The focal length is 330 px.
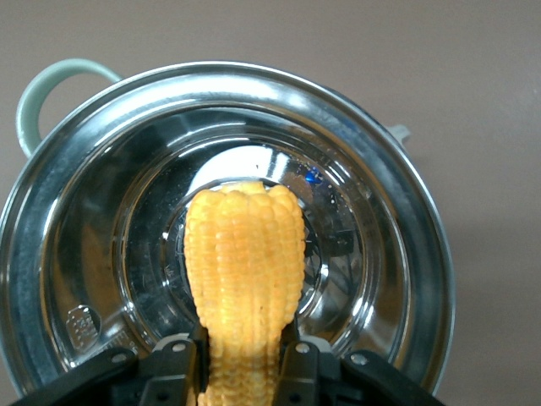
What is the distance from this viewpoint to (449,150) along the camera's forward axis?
0.923 feet

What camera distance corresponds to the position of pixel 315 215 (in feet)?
0.767

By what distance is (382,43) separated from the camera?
28.2 centimetres

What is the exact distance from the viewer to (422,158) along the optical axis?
0.930ft

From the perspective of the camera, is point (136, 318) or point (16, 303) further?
point (136, 318)

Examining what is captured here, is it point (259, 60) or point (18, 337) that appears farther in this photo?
point (259, 60)

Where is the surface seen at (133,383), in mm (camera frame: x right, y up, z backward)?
(-45, -58, -106)

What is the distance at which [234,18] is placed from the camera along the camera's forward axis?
0.292 meters

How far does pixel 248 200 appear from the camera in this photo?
0.128 meters

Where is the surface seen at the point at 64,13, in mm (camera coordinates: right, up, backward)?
(-196, 180, -306)

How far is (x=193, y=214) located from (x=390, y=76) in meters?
0.236

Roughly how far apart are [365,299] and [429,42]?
0.751ft

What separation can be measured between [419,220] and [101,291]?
181mm

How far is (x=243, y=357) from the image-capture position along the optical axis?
12.7 centimetres

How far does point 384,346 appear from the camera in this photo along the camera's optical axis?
17.3 centimetres

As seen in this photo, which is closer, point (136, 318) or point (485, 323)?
point (136, 318)

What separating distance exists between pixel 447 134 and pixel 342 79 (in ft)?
0.337
